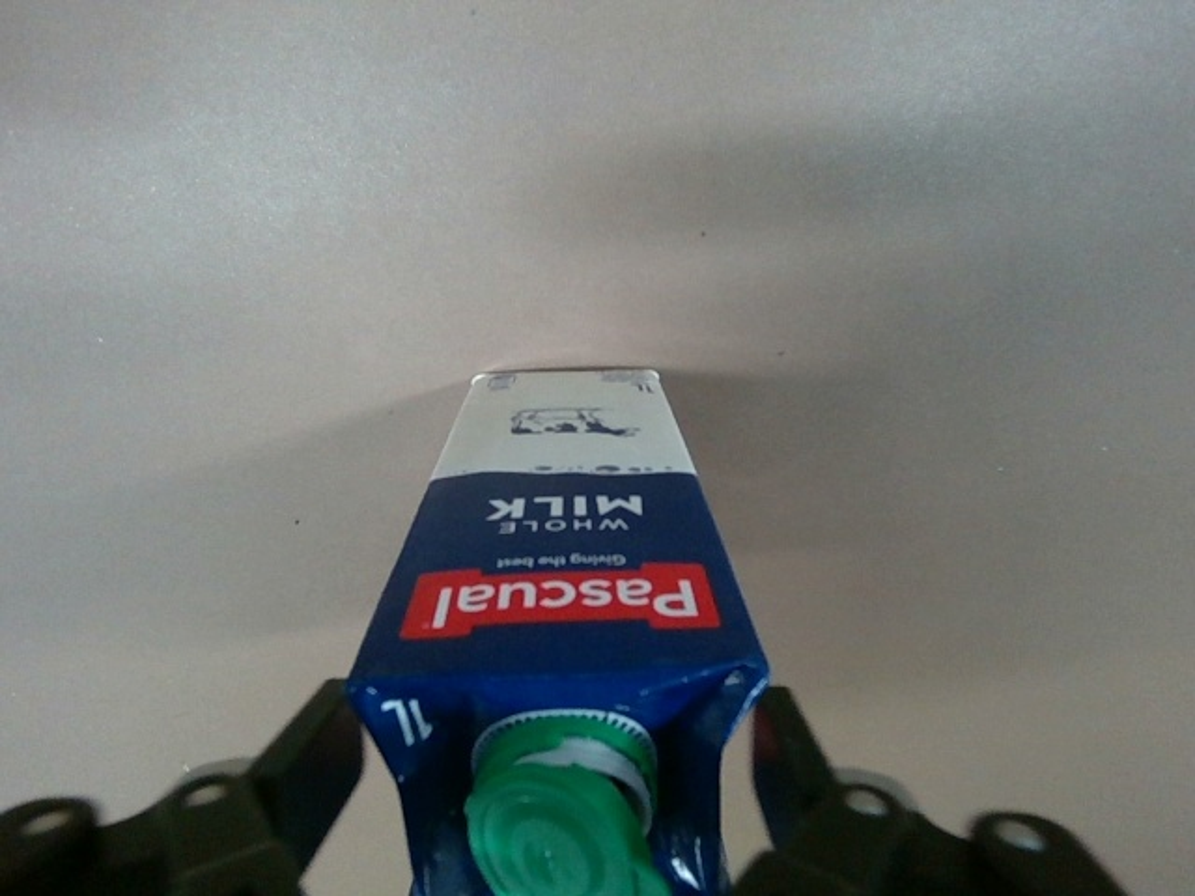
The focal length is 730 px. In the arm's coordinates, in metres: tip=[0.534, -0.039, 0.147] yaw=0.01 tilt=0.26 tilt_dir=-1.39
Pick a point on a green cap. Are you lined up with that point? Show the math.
Green cap: at (557, 829)
Spot straight below the gripper: (562, 480)
Error right in the image ≈ 0.001 m
Error up in the image ≈ 0.024 m (measured in the arm's xy plane; from this camera angle, the point appears below the landing spot)
Image right, in the arm's axes = (cos(yaw), sin(yaw)) = (cos(0.01), sin(0.01)) = (1.000, 0.010)
Image up, in the arm's axes = (-sin(yaw), cos(yaw)) = (-0.010, 1.000)
Move = error right × image right + error up × image up = 0.001 × (1.000, 0.010) + 0.024 × (-0.010, 1.000) = (0.001, 0.024) m
New position = tip + move = (0.534, -0.039) + (0.001, 0.024) = (0.535, -0.015) m
Distance to move = √(0.001² + 0.024²) = 0.024 m
Lined up (within 0.02 m)? 0.024 ≥ 0.02, so no
